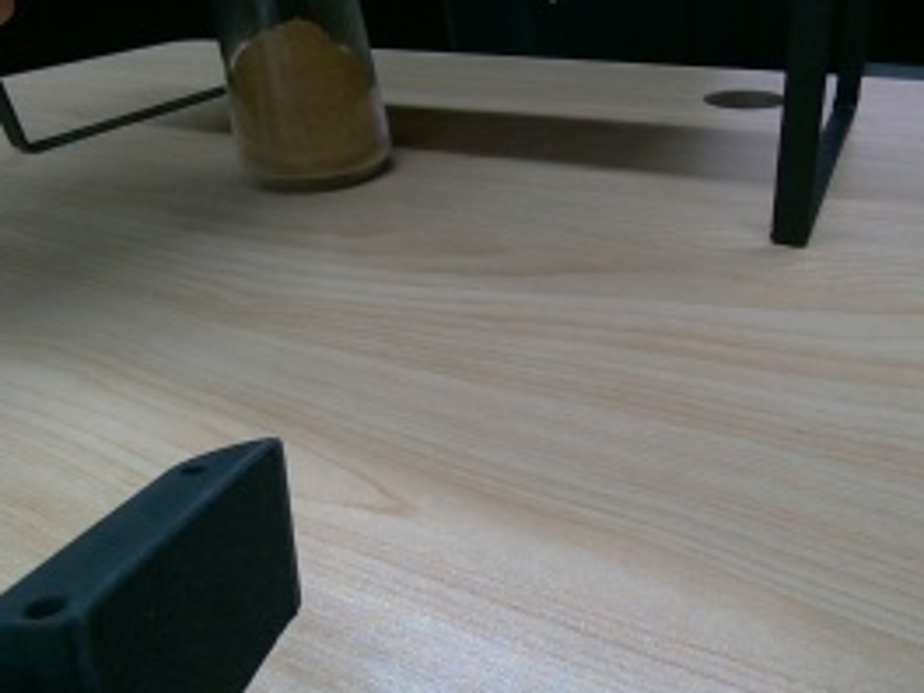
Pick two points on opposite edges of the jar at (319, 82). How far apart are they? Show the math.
True size ≈ 7.5 cm
Endpoints: (228, 98), (373, 74)
Size in the image = √((373 - 228)² + (98 - 74)²) = 147 px
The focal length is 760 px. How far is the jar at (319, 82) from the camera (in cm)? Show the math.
Distance from the camera = focal length · true size / size in the image = 760 · 7.5 / 147 = 38.8 cm
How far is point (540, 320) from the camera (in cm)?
28.6
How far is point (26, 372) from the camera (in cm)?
26.4
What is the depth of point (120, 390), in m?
0.253
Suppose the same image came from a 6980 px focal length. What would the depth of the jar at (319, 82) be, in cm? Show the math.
Distance from the camera = focal length · true size / size in the image = 6980 · 7.5 / 147 = 356.1 cm
